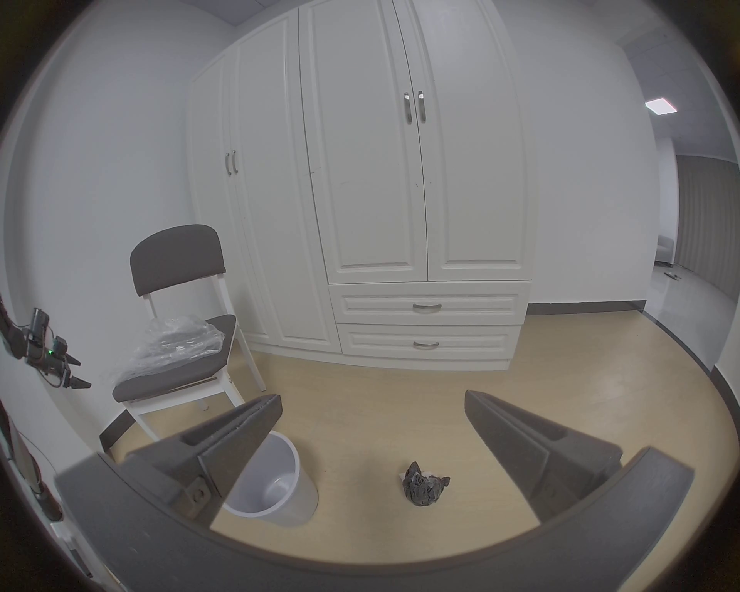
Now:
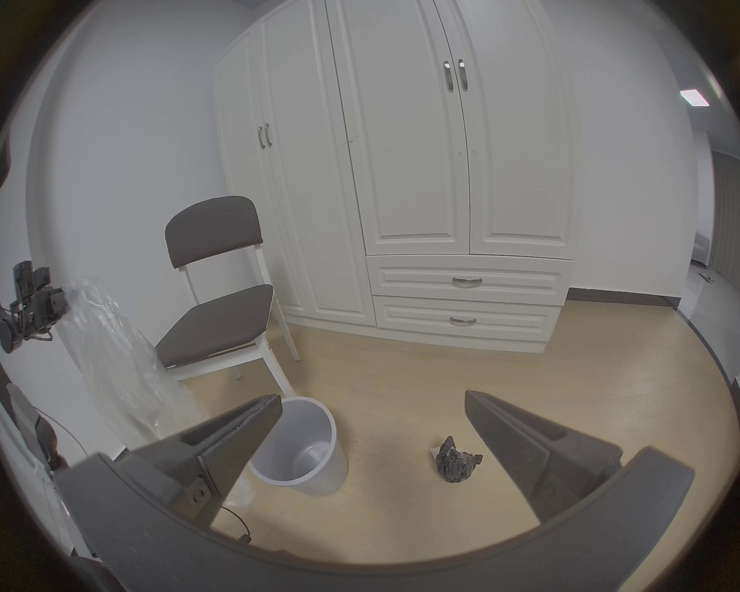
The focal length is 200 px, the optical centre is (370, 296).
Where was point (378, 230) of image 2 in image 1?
[339, 259]
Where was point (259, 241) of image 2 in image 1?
[222, 270]
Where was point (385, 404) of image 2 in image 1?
[353, 431]
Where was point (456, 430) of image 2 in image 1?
[424, 451]
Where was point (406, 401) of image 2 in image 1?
[374, 427]
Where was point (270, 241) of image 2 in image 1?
[234, 270]
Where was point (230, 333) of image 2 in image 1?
[191, 367]
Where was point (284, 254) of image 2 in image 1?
[249, 282]
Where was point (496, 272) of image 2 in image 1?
[455, 297]
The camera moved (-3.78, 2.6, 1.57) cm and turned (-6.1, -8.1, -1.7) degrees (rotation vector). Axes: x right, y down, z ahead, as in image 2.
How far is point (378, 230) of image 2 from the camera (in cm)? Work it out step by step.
In image 1: (339, 259)
Lens distortion: small
With the camera's turn undone = (339, 259) rotated by (6.1, 8.1, 1.7) degrees = (369, 236)
Parallax in x = 369 - 378 = -9 px, too small to triangulate
Depth by eye ≈ 74.3 cm
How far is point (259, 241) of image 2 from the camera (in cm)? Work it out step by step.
In image 1: (222, 270)
Lens distortion: too large to triangulate
Depth by eye ≈ 68.3 cm
